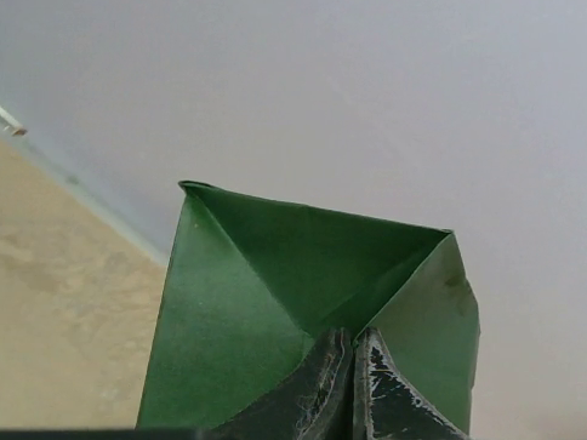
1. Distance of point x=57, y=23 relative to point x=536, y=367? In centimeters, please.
46.5cm
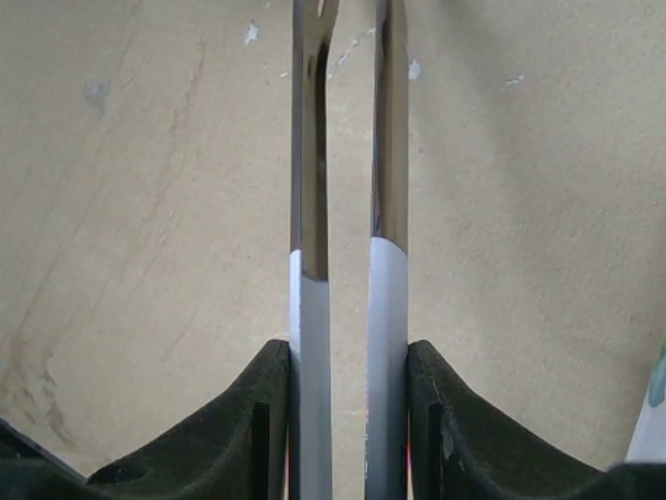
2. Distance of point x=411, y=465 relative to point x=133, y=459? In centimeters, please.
5.8cm
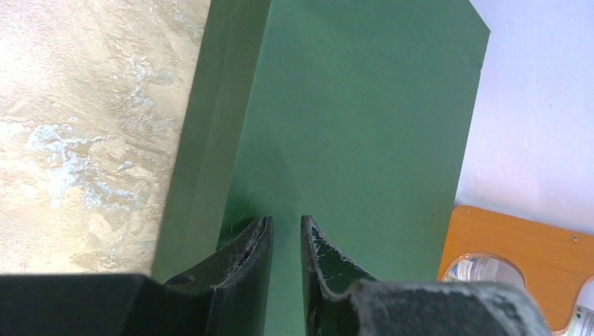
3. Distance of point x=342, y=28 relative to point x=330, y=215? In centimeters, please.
10.8cm
